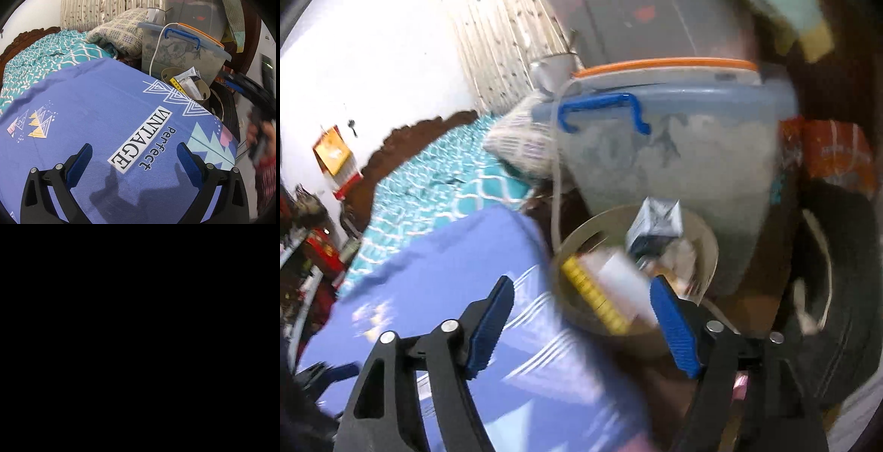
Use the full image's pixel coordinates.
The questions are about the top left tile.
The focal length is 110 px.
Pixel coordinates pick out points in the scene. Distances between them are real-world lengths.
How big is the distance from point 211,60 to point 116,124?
466mm

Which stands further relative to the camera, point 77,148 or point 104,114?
point 104,114

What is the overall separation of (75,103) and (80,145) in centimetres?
12.8

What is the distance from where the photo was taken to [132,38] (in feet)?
1.484

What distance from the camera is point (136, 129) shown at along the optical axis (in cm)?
20.6

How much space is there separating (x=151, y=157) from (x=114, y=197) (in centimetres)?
9.2

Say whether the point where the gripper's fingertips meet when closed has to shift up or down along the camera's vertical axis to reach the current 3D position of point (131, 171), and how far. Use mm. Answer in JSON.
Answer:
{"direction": "down", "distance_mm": 54}

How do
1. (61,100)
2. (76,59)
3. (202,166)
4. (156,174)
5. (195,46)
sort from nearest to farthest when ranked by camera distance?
(202,166) < (156,174) < (61,100) < (195,46) < (76,59)

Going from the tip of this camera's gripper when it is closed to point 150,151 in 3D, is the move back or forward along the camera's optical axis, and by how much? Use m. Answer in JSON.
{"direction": "forward", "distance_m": 0.047}

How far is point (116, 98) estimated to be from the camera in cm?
26.2

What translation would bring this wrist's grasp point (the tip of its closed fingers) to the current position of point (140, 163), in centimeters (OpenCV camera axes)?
(0.9, 4.4, 3.1)

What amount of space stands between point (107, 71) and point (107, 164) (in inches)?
12.39

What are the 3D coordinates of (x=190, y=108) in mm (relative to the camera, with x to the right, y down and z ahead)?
(145, -20, 252)

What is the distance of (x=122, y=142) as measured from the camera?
0.609ft

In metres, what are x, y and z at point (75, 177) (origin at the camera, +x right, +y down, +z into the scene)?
(-0.049, 0.050, 0.065)

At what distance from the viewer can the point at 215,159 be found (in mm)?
164

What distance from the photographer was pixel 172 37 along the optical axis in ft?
1.118

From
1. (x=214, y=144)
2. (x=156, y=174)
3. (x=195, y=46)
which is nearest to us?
(x=156, y=174)

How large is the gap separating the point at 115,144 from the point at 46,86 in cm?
37.7

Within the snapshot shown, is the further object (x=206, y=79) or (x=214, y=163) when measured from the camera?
(x=206, y=79)

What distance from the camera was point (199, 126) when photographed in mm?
217

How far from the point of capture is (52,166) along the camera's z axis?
13.6 cm

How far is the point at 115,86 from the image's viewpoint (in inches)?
11.61

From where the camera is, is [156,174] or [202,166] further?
[156,174]

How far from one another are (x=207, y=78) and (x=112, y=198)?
1.863 ft

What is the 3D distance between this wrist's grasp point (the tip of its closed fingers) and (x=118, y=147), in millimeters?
60

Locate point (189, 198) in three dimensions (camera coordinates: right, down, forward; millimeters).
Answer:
(91, 140, 119)
